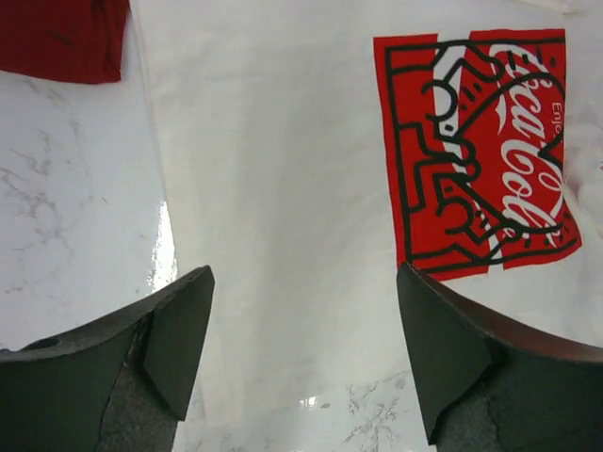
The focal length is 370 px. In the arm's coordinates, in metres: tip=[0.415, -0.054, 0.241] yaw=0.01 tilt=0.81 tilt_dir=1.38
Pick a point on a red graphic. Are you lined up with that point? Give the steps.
Red graphic: at (480, 160)
Spot straight below the gripper: (258, 224)
Error right in the picture ≈ 0.246 m
Error up in the picture ≈ 0.066 m
Picture right, in the arm's axes = (cos(yaw), sin(yaw)) = (cos(0.01), sin(0.01)) = (1.000, 0.010)
Picture up, in the arm's axes = (-sin(yaw), cos(yaw)) = (-0.010, 1.000)
Move = error right * picture right + error up * picture up = 0.246 * (1.000, 0.010) + 0.066 * (-0.010, 1.000) = (0.245, 0.068) m
Target = tip + move = (0.415, -0.054) + (0.245, 0.068) = (0.660, 0.014) m
Length of the move = sqrt(0.245^2 + 0.068^2) = 0.254 m
Lined up (within 0.02 m)? 0.254 >= 0.02, so no
